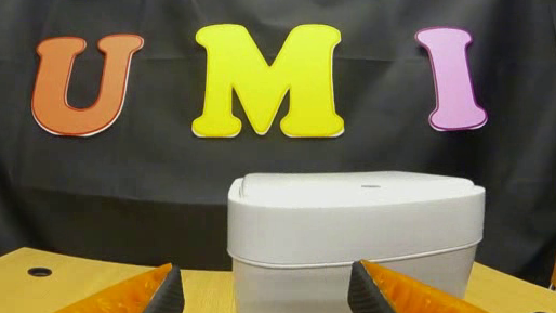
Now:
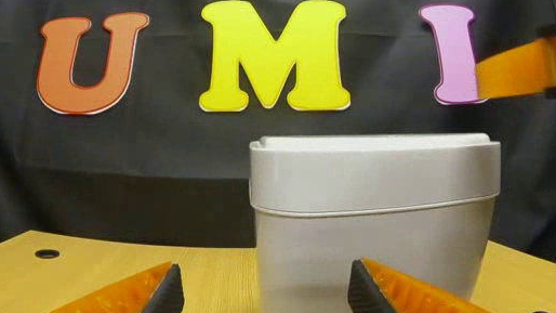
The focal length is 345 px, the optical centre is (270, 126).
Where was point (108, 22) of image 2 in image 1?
[103, 43]
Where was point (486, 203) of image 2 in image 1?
[467, 248]
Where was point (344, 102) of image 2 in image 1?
[338, 129]
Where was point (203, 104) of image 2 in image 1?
[196, 129]
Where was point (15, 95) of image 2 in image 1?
[10, 114]
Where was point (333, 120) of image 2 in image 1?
[327, 147]
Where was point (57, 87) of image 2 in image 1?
[52, 107]
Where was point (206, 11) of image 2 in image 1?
[200, 35]
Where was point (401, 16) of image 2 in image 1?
[397, 40]
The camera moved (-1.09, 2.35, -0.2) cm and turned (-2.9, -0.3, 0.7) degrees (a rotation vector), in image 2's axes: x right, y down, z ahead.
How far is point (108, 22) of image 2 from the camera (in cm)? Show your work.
Same point in image 1: (103, 43)
Lens distortion: too large to triangulate
Depth ≈ 69.3 cm
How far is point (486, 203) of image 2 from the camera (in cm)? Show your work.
Same point in image 1: (467, 248)
Lens distortion: too large to triangulate
Depth ≈ 19.4 cm
